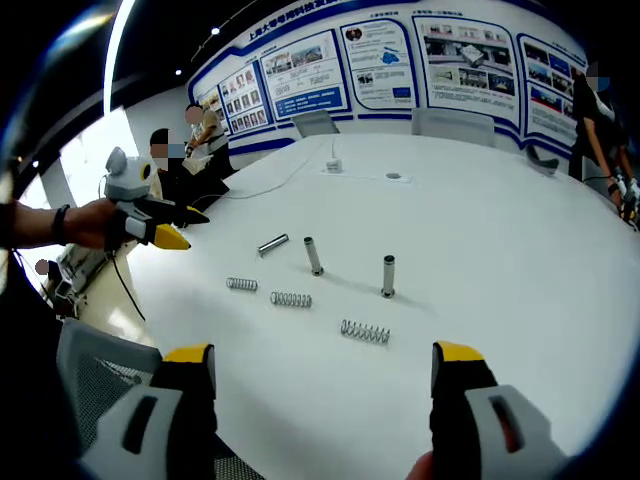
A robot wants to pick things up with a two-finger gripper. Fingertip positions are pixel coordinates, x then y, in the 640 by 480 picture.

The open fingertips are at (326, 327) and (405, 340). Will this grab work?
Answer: Yes

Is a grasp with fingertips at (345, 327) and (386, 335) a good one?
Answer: No

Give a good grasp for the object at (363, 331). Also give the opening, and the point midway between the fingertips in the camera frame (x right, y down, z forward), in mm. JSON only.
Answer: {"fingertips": [[338, 321], [394, 341]], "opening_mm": 65, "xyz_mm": [44, 88, 206]}

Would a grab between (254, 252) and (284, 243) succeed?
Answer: No

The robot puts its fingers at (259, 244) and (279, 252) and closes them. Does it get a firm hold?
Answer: Yes

